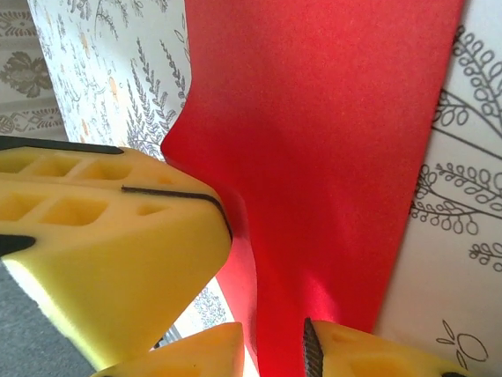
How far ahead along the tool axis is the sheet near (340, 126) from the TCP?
0.6cm
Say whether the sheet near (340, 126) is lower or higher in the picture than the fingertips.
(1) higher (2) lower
(1) higher
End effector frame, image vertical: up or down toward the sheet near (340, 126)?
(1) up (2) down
(1) up
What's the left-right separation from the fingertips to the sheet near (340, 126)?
right: 1.4cm
